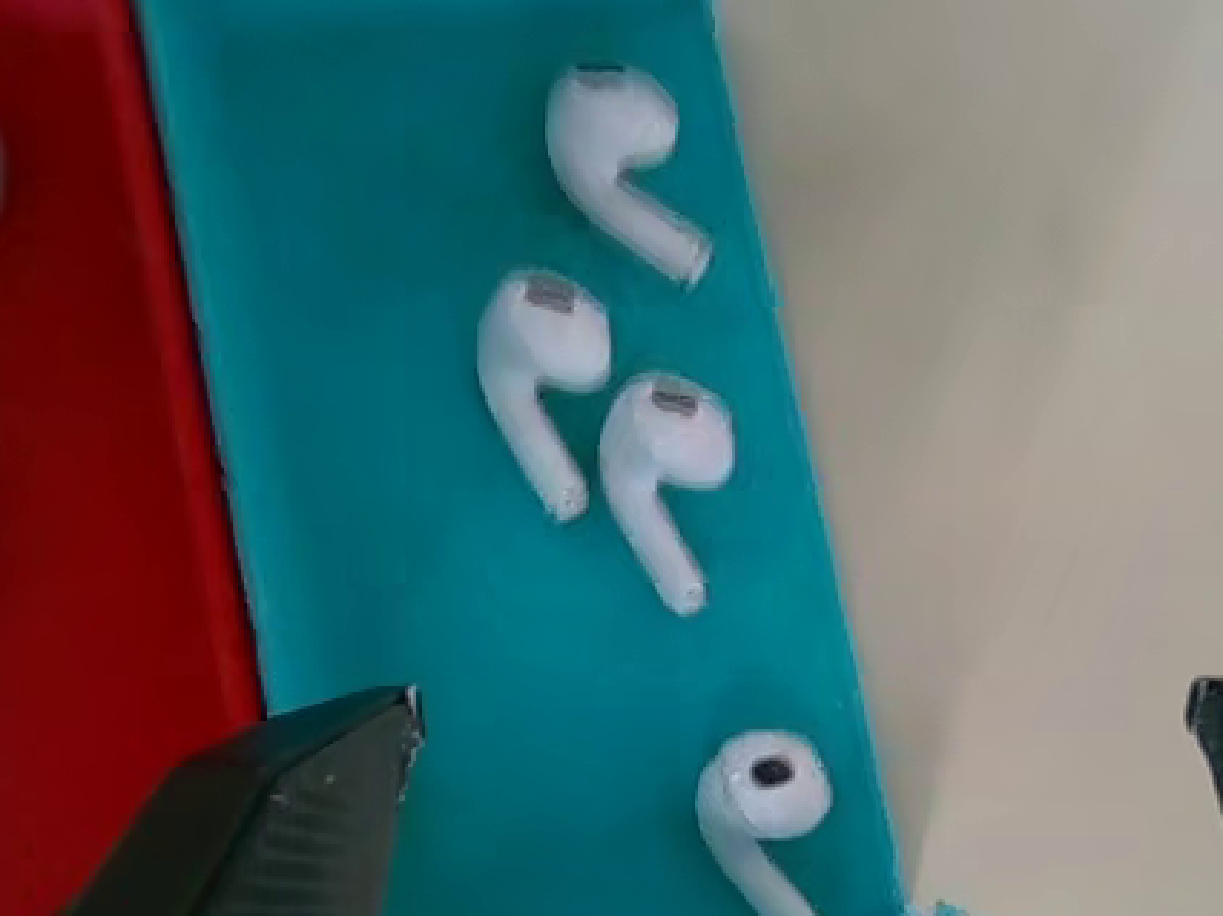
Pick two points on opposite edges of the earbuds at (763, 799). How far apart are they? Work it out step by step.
Actual size ≈ 2.8 cm
Endpoints: (756, 911), (768, 731)
Apparent size = √((768 − 756)² + (911 − 731)²) = 180 px
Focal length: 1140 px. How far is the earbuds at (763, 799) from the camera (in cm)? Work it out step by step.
Depth = focal length × actual size / apparent size = 1140 × 2.8 / 180 = 17.7 cm
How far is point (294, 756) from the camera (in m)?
0.076
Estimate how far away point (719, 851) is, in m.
0.174
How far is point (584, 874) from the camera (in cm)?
17.2
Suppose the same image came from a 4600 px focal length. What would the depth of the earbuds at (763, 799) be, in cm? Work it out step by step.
Depth = focal length × actual size / apparent size = 4600 × 2.8 / 180 = 71.6 cm
